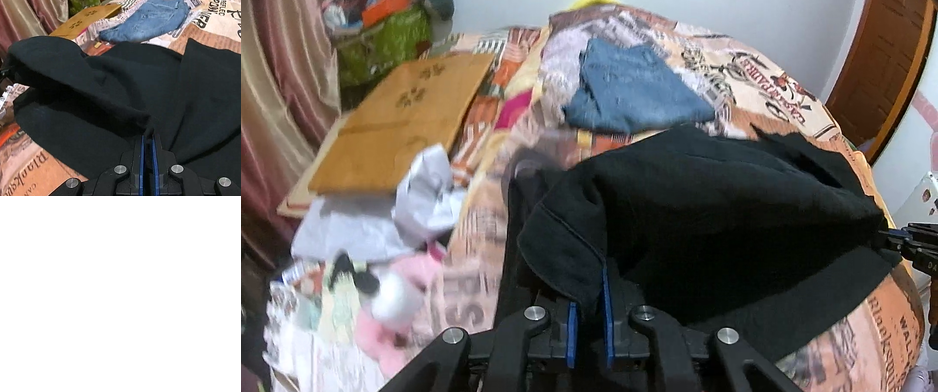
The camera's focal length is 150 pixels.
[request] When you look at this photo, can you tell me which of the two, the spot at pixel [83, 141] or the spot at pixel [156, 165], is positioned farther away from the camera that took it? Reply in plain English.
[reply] The farther one is the spot at pixel [83, 141].
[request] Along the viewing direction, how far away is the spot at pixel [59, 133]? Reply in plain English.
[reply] Depth: 0.159 metres.
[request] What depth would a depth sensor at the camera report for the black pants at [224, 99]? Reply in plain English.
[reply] 0.144 metres or so.
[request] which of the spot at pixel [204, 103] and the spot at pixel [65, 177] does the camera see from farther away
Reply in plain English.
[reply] It's the spot at pixel [204, 103].
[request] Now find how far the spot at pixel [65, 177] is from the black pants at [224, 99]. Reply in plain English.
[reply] 0.182 metres or so.
